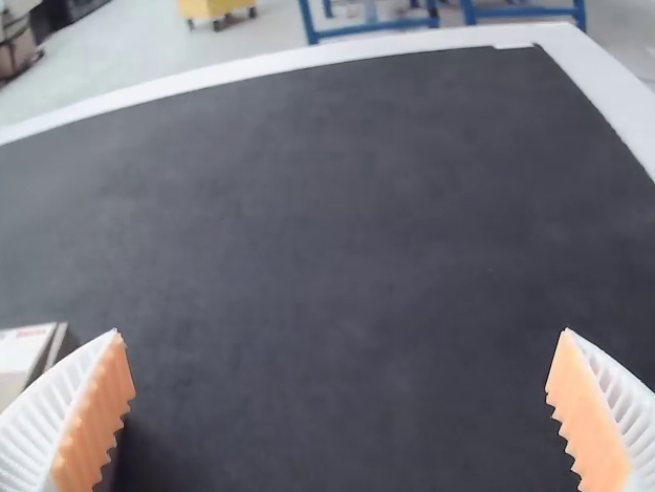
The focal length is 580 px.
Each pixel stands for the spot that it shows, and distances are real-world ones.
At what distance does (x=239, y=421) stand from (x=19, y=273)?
0.359 m

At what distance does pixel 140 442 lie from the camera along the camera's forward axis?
342 mm

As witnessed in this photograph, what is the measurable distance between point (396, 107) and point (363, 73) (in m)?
0.148

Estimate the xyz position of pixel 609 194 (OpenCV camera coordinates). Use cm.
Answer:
(25.3, -4.8, 46.1)

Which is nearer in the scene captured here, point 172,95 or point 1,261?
point 1,261

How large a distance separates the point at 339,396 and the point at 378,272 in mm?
119

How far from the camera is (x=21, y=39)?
449.4 cm

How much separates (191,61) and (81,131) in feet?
8.312

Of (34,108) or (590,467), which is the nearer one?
(590,467)

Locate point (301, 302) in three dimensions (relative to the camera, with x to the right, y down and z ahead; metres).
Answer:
(-0.019, 0.042, 0.427)

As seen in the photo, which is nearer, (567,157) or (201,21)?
(567,157)

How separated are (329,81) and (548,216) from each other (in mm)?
445

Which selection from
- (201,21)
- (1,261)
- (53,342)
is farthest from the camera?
(201,21)

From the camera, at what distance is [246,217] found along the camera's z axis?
53.9 centimetres

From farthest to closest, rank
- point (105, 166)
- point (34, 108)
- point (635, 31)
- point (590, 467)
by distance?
point (34, 108), point (635, 31), point (105, 166), point (590, 467)

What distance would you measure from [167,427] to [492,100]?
1.711 ft

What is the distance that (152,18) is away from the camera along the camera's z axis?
4.627 metres

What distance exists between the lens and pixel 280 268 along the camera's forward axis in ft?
1.527

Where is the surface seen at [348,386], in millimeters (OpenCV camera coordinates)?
(13, 88, 353)

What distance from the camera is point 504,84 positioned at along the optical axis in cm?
68.8

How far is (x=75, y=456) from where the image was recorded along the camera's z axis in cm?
9.3

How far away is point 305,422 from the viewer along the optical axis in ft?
1.104

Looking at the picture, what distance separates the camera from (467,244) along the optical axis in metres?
0.443
